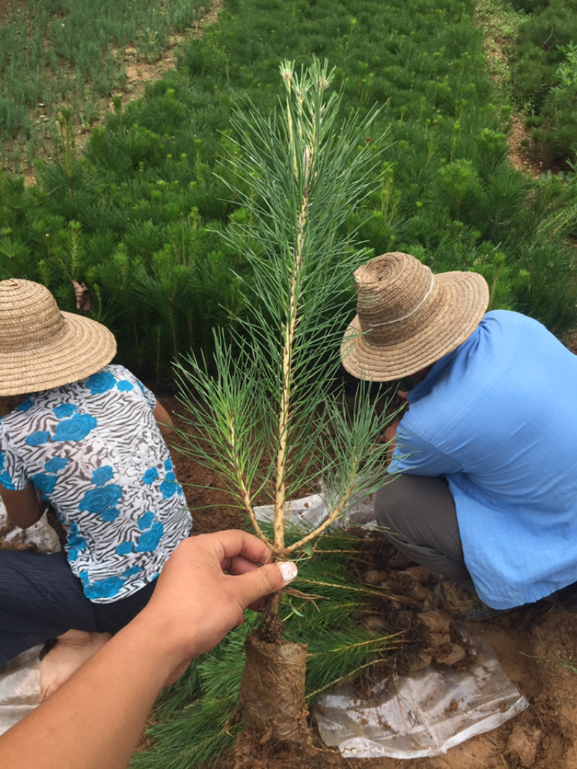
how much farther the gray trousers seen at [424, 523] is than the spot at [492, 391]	0.8 ft
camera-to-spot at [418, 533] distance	6.0 ft
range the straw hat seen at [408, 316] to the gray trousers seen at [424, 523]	1.8 ft
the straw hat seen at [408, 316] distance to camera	5.4 ft
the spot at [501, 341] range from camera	5.4 ft
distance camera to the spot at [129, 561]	5.8 ft
